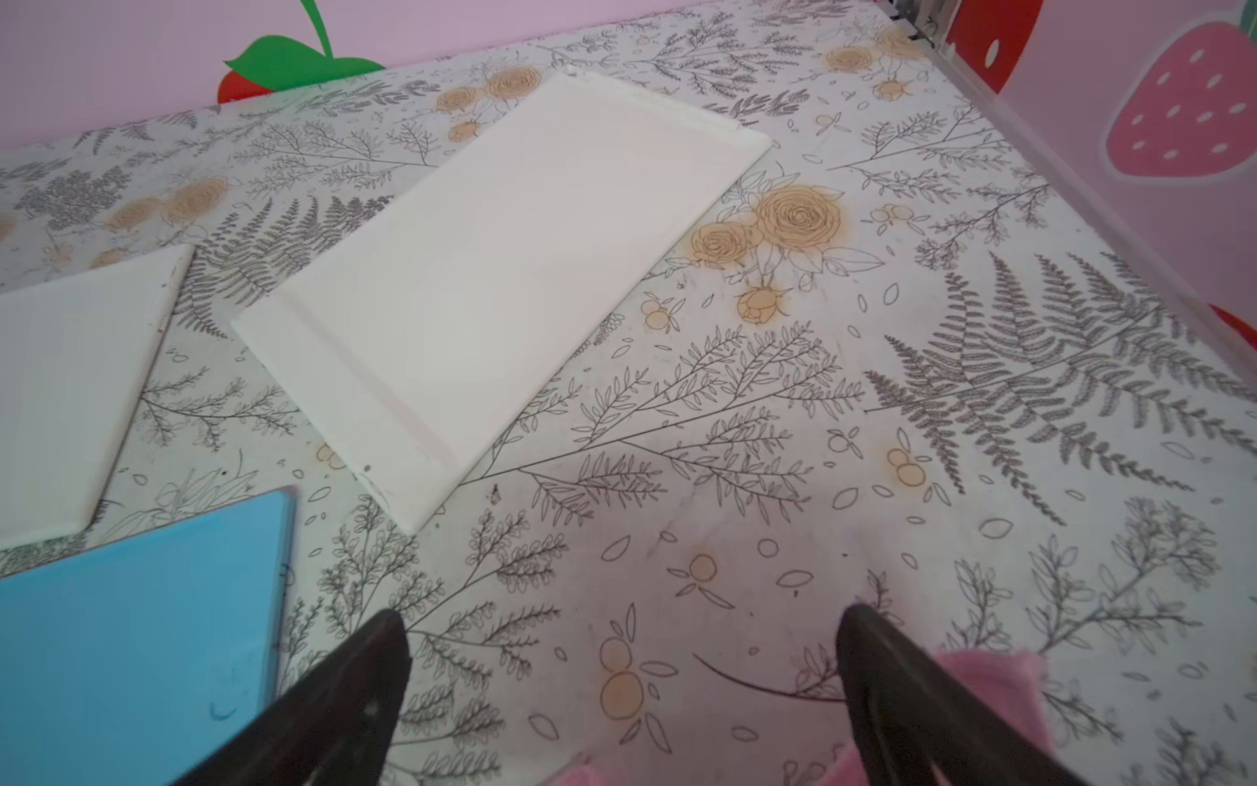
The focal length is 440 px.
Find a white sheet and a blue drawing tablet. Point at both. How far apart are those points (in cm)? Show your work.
White sheet: pixel (412, 339), depth: about 19.5 cm
Blue drawing tablet: pixel (141, 626), depth: about 15.0 cm
Offset across the image: about 12.0 cm
Depth offset = 19.5 - 15.0 = 4.5 cm
Straight-line distance = sqrt(offset across the image^2 + depth offset^2) = sqrt(12.0^2 + 4.5^2) = 12.8 cm
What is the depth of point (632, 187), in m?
0.233
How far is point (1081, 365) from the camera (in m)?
0.179
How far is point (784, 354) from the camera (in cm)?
18.5
